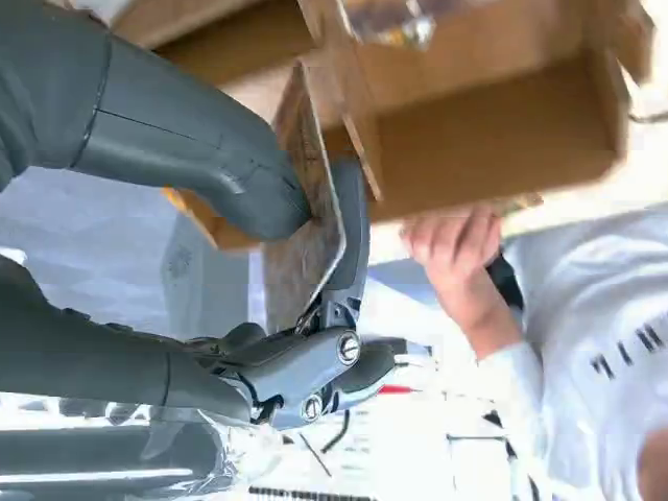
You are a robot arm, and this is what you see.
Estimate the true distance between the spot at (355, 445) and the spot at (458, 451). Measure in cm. 121.5
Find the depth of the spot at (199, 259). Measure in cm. 131.1
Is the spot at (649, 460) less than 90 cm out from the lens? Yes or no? yes
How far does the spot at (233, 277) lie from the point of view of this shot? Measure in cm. 139.6
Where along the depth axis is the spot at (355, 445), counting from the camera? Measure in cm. 527.1
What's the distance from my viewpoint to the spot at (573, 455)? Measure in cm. 74.2
